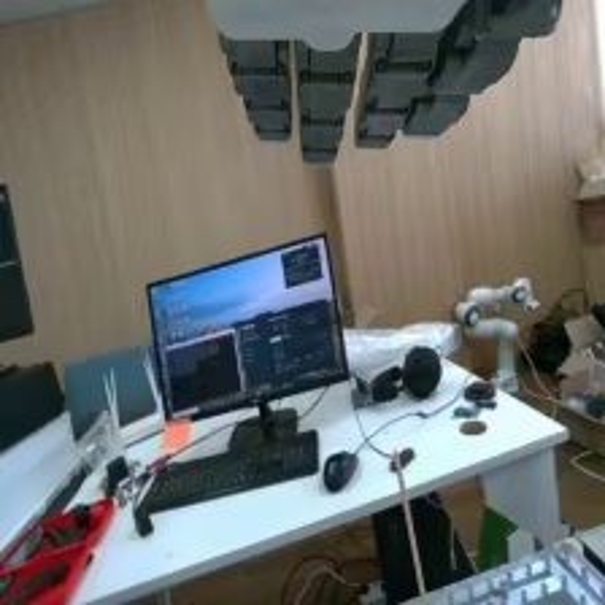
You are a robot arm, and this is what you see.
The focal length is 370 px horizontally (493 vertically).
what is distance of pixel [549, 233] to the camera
The depth is 2.86 m.
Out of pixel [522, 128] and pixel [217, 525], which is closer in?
Looks like pixel [217, 525].
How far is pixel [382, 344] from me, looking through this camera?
1.13 m, roughly.
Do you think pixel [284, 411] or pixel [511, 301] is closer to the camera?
It looks like pixel [284, 411] is nearer.
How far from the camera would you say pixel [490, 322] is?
The depth is 2.49 m.
